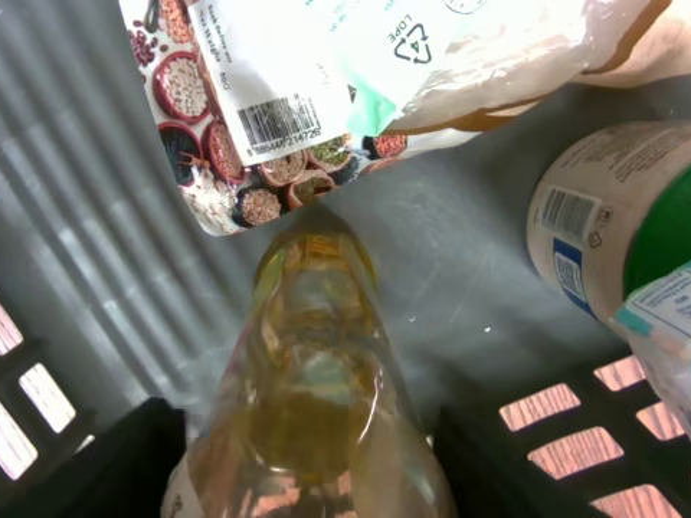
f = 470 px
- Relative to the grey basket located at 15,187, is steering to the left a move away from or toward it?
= toward
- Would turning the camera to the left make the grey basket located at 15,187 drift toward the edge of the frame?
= no
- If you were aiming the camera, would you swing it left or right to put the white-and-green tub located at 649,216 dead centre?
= right
